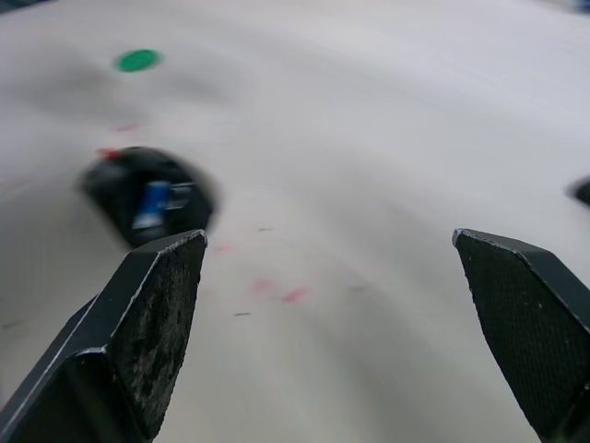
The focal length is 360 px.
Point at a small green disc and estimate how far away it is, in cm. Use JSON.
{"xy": [144, 59], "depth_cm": 41.4}
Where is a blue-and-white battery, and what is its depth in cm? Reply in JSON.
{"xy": [154, 203], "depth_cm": 20.9}
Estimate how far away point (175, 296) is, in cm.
7.7
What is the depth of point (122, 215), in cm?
21.5
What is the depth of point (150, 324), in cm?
6.5
